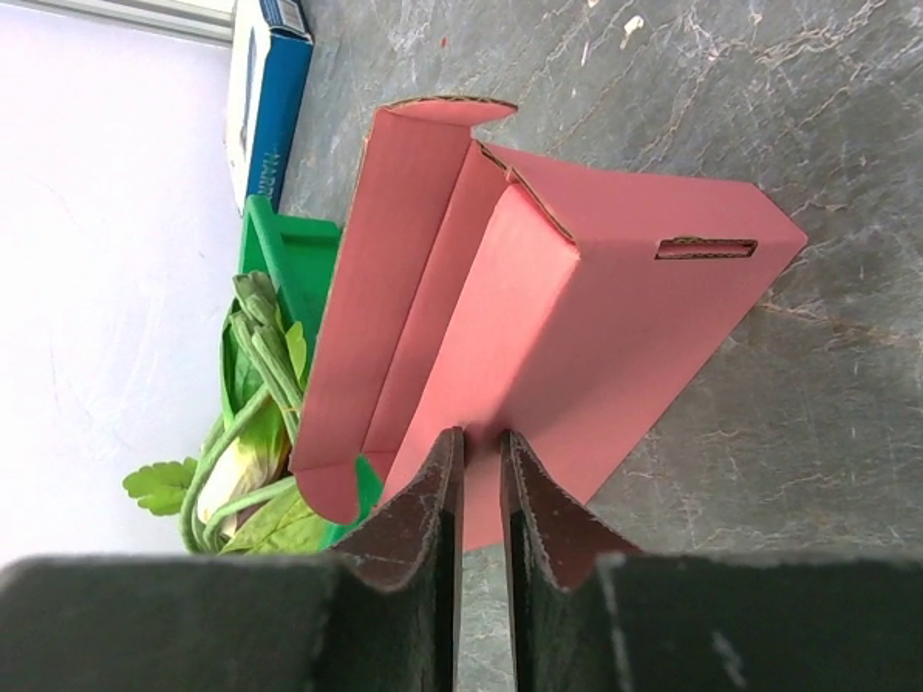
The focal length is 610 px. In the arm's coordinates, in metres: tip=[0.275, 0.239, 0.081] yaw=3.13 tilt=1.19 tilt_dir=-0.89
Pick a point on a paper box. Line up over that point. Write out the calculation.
Paper box: at (541, 297)
Where the gripper would land: (582, 431)
Offset right in the picture: about 0.033 m (measured parallel to the ground, though from here the point appears left of the landing spot)
Offset up in the picture: about 0.035 m
Picture right, in the arm's axes = (cos(yaw), sin(yaw)) = (cos(3.13), sin(3.13)) = (-1.000, 0.012)
Picture up, in the arm's axes = (-sin(yaw), cos(yaw)) = (-0.012, -1.000)
Move = offset right * picture right + offset up * picture up = 0.033 * (-1.000, 0.012) + 0.035 * (-0.012, -1.000) = (-0.033, -0.035) m
New position = tip + move = (0.275, 0.239) + (-0.033, -0.035) = (0.242, 0.204) m
Distance to move = sqrt((-0.033)^2 + (-0.035)^2) = 0.048 m
Lined up before the move (within 0.02 m)? 0.048 >= 0.02, so no
